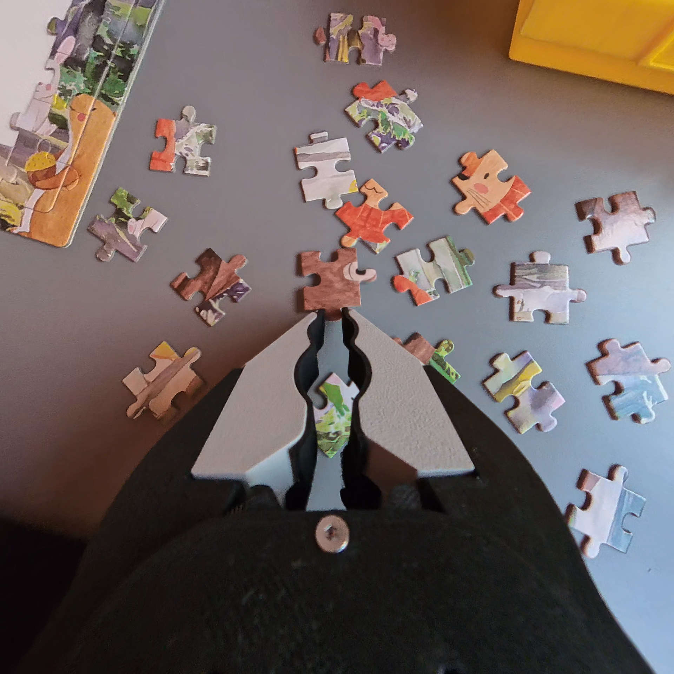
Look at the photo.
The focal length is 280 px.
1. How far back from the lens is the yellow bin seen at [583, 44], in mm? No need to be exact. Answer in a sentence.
The yellow bin seen at [583, 44] lies at roughly 142 millimetres from the camera.
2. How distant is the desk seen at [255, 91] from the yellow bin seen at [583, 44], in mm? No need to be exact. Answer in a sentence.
The Euclidean distance from the yellow bin seen at [583, 44] to the desk seen at [255, 91] measures 175 millimetres.
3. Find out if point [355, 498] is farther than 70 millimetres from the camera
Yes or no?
yes
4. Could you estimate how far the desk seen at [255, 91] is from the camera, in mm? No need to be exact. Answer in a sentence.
By my estimate, the desk seen at [255, 91] is 169 millimetres from the camera.
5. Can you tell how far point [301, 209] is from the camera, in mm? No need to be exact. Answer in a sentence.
Point [301, 209] has a depth from the camera of 165 millimetres.
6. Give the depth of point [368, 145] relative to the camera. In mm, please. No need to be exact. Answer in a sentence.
The estimated depth of point [368, 145] from the camera is 168 millimetres.
